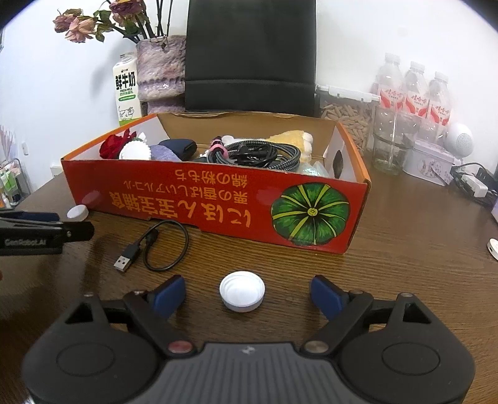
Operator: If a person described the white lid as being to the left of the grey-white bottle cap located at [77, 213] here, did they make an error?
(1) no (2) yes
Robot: 2
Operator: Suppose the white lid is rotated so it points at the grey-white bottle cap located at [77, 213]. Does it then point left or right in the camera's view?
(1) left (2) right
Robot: 1
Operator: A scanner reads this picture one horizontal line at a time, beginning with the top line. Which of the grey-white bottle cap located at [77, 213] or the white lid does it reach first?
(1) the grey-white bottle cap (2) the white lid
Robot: 1
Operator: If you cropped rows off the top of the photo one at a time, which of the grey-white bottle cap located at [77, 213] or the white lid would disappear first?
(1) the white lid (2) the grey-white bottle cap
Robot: 2
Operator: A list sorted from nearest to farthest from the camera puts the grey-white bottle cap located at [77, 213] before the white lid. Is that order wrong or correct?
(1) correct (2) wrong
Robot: 2
